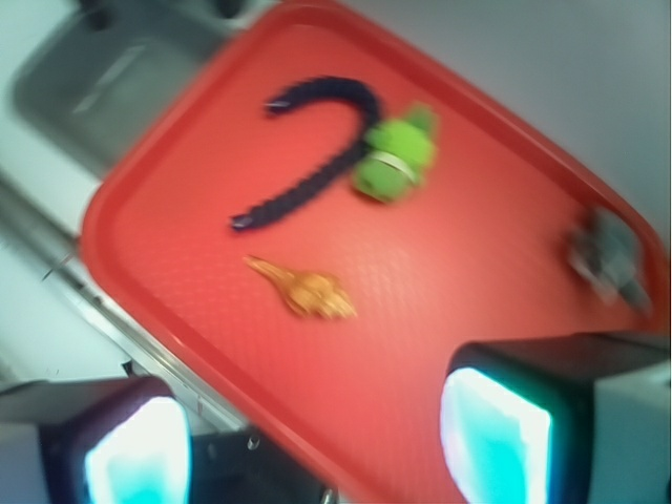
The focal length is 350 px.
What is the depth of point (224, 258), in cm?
25.5
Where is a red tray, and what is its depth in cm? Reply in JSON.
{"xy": [147, 168], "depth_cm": 26.4}
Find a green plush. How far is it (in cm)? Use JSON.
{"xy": [397, 161], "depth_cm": 23.7}
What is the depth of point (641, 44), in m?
0.29
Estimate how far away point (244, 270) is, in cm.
25.3
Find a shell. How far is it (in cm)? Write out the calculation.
Location: (305, 292)
Edges: (294, 313), (304, 272)
Apparent size = √((304 - 294)² + (313 - 272)²) = 42 px
Physical size ≈ 2.8 cm
Distance = focal length × physical size / apparent size = 350 × 2.8 / 42 = 23.3 cm
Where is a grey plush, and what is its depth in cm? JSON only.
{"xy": [607, 252], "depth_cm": 22.4}
